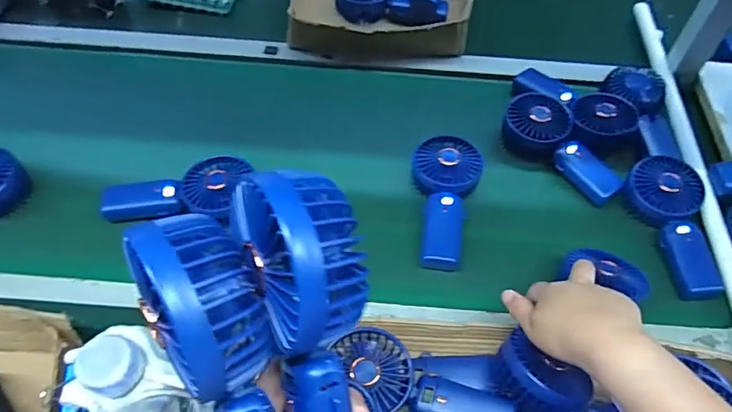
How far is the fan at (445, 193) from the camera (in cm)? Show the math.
Edge pixels: (455, 136), (421, 265)
Physical span ≈ 16.3 cm
Span in the image = sqrt((455 - 421)^2 + (265 - 136)^2) = 133 px
Focal length ≈ 500 px
Distance = focal length * physical span / span in the image = 500 * 16.3 / 133 = 61.3 cm
